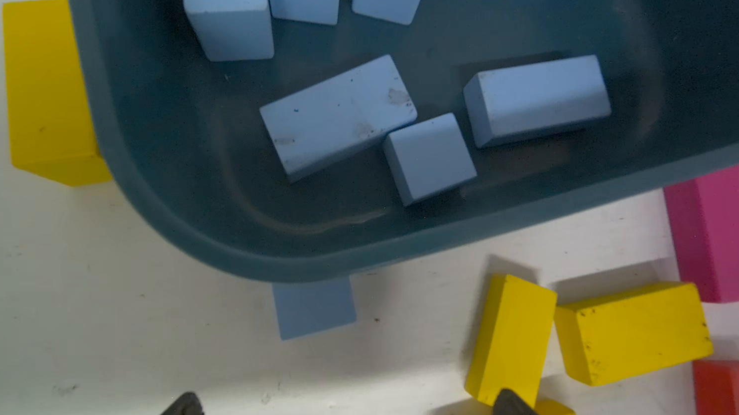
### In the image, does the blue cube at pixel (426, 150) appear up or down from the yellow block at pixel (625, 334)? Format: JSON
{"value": "up"}

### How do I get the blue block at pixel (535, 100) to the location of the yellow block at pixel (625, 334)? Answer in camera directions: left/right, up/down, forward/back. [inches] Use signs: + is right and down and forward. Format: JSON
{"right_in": 1.3, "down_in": 3.7, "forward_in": -0.3}

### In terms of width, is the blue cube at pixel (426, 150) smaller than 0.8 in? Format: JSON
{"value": false}

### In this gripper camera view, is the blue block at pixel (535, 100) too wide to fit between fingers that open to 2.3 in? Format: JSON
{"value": false}

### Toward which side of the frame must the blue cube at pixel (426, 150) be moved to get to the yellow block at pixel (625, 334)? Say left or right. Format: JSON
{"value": "right"}

